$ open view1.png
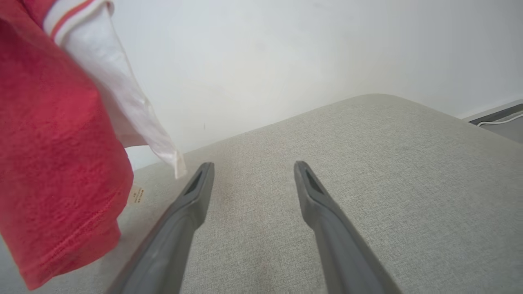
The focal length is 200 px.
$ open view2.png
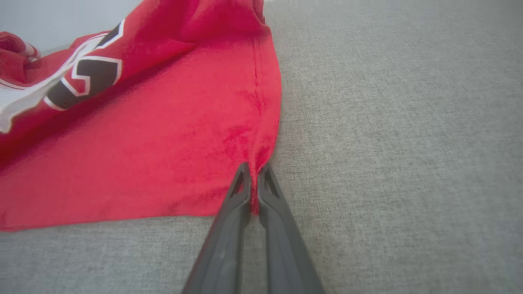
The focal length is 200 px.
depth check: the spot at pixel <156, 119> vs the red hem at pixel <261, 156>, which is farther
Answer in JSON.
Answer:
{"answer": "spot at pixel <156, 119>"}
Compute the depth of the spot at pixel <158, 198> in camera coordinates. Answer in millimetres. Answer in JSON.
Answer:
{"answer_mm": 100}
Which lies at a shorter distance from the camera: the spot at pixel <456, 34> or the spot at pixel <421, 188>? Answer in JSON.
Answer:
{"answer": "spot at pixel <421, 188>"}
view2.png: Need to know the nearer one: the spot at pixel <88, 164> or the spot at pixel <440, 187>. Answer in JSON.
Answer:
{"answer": "spot at pixel <440, 187>"}
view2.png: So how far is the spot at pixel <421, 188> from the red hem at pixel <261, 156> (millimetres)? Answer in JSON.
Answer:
{"answer_mm": 75}
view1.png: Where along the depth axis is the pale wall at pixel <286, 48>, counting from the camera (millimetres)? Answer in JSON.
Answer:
{"answer_mm": 504}
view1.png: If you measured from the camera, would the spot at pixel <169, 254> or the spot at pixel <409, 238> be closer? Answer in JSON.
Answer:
{"answer": "spot at pixel <169, 254>"}
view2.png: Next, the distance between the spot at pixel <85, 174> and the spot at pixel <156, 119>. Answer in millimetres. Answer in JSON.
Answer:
{"answer_mm": 50}
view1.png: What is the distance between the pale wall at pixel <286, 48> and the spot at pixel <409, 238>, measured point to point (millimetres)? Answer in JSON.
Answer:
{"answer_mm": 472}
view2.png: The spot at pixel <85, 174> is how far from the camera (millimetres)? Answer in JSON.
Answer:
{"answer_mm": 113}
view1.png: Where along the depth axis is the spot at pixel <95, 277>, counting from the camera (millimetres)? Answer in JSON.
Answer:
{"answer_mm": 211}
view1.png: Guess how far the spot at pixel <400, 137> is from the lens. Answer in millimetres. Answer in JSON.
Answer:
{"answer_mm": 273}
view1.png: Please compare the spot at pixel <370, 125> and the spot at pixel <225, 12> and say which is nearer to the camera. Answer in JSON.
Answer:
{"answer": "spot at pixel <370, 125>"}
